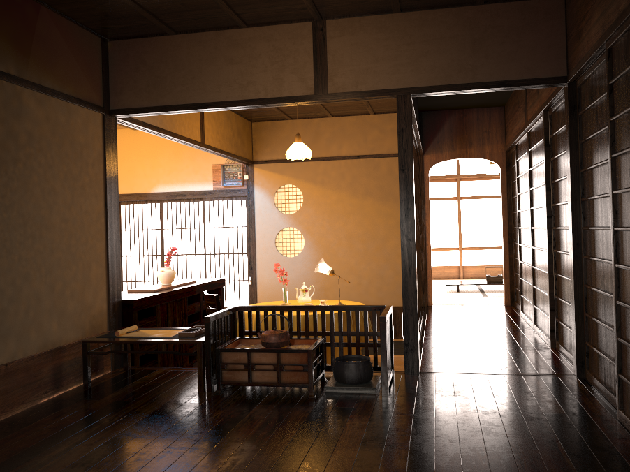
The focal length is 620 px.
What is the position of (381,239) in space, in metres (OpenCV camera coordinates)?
(0.90, 0.05, 8.35)

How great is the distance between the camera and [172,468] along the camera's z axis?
278cm

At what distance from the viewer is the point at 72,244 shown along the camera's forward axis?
4355 millimetres

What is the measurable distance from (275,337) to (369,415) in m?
0.88

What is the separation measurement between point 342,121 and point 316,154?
0.58 m

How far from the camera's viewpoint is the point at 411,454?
2.87 m

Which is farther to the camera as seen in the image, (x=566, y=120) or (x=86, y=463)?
(x=566, y=120)

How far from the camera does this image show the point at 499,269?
12130mm

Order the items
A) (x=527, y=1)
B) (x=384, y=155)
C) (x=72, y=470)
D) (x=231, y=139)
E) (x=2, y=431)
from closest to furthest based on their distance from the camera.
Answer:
(x=72, y=470) → (x=2, y=431) → (x=527, y=1) → (x=231, y=139) → (x=384, y=155)

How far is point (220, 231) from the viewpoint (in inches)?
423

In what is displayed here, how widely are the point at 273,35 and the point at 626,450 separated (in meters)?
3.50

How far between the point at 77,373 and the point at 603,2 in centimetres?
405

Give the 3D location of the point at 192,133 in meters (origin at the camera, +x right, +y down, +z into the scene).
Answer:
(-1.30, -1.09, 6.55)

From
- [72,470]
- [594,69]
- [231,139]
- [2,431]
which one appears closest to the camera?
[72,470]

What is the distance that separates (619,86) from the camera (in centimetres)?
313

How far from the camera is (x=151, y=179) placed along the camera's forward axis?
899 cm

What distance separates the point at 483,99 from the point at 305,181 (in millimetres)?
2573

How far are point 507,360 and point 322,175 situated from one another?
4.33 meters

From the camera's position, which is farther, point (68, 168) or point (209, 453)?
point (68, 168)

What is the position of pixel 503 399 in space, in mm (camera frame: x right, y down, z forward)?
(1132, 981, 3734)

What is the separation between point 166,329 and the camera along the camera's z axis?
15.2ft

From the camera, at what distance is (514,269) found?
7979 mm

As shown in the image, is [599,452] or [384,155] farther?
[384,155]
